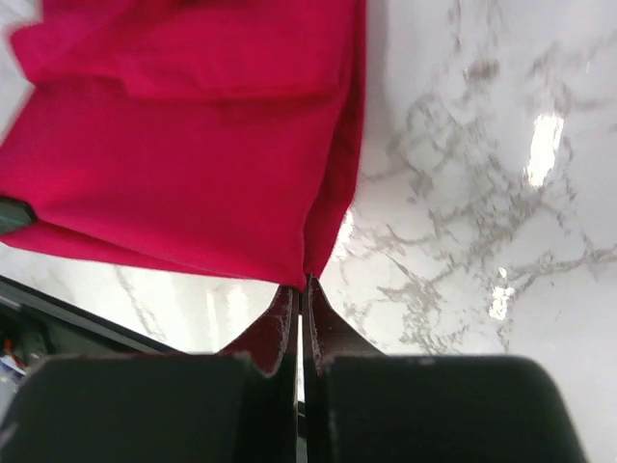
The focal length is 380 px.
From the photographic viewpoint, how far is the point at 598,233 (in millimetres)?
157

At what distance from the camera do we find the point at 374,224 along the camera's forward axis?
0.201 m

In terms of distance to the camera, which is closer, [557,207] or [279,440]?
[279,440]

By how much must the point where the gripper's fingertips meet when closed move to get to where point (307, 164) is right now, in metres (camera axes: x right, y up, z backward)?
(0.002, 0.052, -0.027)

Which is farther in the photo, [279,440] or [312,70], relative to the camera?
[312,70]

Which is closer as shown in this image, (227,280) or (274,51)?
(274,51)

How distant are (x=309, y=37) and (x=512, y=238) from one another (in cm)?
13.0

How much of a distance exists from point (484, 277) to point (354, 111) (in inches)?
4.06

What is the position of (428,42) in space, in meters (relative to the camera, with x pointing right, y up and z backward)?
(0.052, 0.081, -0.160)

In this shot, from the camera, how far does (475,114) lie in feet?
0.530

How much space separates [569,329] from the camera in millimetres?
176

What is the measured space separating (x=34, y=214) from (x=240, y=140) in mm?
141

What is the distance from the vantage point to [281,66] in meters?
0.171

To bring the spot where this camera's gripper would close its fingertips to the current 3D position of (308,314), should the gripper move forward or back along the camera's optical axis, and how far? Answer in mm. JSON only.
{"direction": "back", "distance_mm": 46}

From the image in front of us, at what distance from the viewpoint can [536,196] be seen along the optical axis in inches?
6.40

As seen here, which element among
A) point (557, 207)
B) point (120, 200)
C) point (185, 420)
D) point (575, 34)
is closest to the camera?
point (185, 420)

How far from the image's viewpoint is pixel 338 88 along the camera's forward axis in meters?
0.168

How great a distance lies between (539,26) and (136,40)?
7.31 inches

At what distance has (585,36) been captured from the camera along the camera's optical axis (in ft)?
0.450

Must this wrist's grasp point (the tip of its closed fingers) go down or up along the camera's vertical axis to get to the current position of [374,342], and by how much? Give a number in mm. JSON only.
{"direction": "down", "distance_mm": 46}

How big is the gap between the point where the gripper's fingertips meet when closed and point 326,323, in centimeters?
5.4

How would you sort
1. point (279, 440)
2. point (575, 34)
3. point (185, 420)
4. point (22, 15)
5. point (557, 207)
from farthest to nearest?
point (22, 15) > point (557, 207) > point (575, 34) > point (279, 440) > point (185, 420)

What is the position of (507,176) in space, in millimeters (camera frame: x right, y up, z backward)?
(89, 25, -165)

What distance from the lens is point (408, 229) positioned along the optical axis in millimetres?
194

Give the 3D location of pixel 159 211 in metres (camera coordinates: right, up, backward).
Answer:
(-0.071, 0.010, -0.181)

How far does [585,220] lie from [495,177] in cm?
4.0

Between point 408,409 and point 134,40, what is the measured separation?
22.2 cm
